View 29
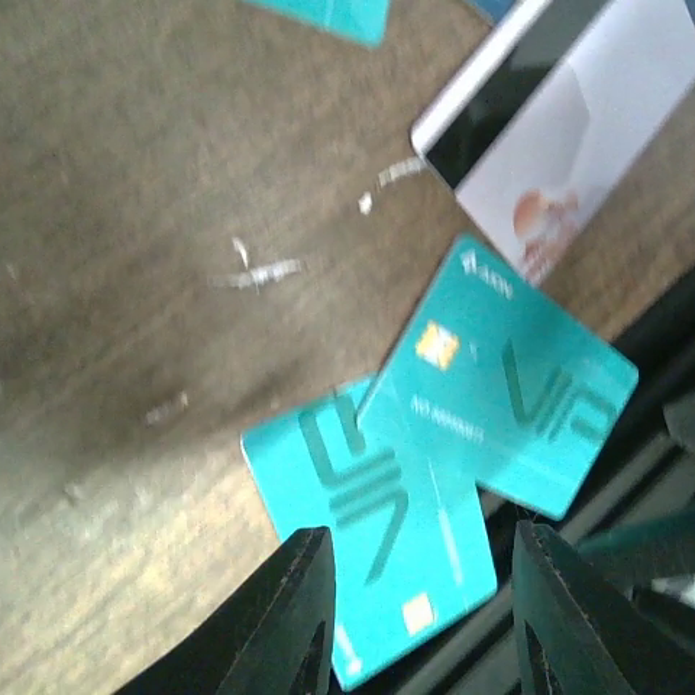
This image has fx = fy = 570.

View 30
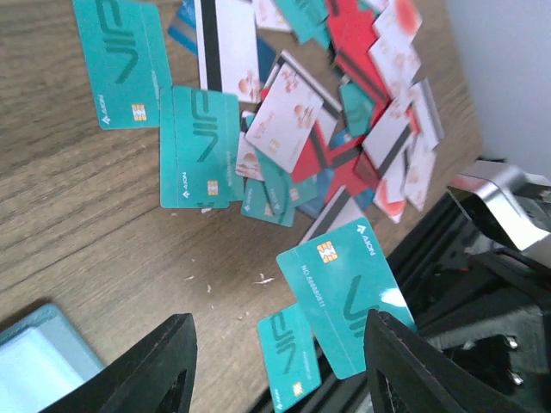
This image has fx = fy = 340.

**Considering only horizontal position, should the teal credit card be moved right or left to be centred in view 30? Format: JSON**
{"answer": "right"}

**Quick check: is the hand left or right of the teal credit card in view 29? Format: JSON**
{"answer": "left"}

